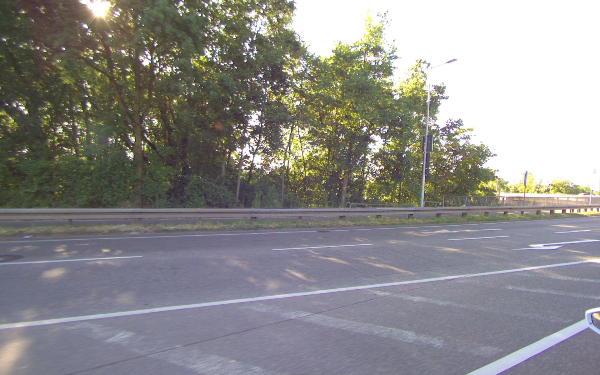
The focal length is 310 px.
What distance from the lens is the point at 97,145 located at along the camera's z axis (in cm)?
1284

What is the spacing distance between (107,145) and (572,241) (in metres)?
19.5

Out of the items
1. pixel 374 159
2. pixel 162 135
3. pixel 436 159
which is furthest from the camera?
pixel 436 159

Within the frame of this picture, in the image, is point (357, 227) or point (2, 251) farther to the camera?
point (357, 227)

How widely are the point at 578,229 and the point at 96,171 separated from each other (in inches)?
796

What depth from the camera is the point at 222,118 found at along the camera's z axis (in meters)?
12.5

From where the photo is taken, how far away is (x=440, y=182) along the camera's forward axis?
22.1 meters

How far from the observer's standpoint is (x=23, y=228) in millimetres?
9039

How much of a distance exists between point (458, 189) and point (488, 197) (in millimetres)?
5371

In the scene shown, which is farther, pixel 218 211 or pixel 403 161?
pixel 403 161

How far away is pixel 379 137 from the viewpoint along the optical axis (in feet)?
63.4

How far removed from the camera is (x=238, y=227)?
36.4ft

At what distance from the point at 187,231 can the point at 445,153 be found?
765 inches

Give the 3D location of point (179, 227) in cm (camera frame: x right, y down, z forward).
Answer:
(-418, 121, 1044)

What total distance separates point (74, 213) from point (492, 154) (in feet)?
77.2

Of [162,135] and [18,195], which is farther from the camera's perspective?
[162,135]

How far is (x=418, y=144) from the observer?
68.6 ft

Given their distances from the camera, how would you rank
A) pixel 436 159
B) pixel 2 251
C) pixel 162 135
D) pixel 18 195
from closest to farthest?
1. pixel 2 251
2. pixel 18 195
3. pixel 162 135
4. pixel 436 159

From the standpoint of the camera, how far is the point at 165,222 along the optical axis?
10.8 m

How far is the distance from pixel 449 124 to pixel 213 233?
17.3 m

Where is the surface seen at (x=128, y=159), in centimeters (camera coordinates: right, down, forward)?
(-735, -125, 1305)

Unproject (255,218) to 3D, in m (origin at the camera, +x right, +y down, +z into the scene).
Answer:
(-1.83, 1.08, 12.04)

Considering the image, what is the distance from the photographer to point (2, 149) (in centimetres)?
1246
